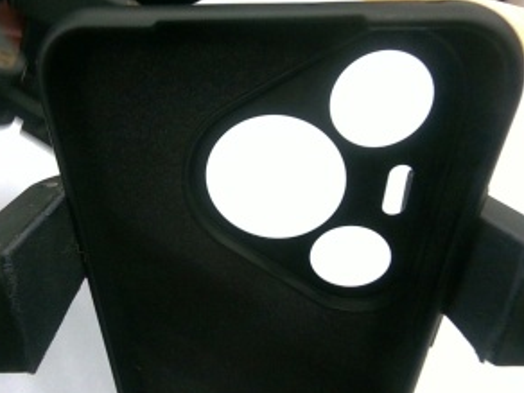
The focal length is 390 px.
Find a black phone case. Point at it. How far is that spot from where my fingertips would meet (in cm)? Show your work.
Where the fingertips would meet: at (247, 223), depth ≈ 11.2 cm
Black phone case: at (239, 338), depth ≈ 9.0 cm
Ahead = object depth − fingertip depth = 9.0 − 11.2 = -2.2 cm
Right of the fingertips ≈ -0.3 cm
Down from the fingertips ≈ 2.5 cm
Total distance = √(ahead² + right² + down²) = √((-2.2)² + (-0.3)² + 2.5²) = 3.3 cm
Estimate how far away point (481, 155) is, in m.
0.068
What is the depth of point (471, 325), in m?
0.077
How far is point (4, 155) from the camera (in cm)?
36.1
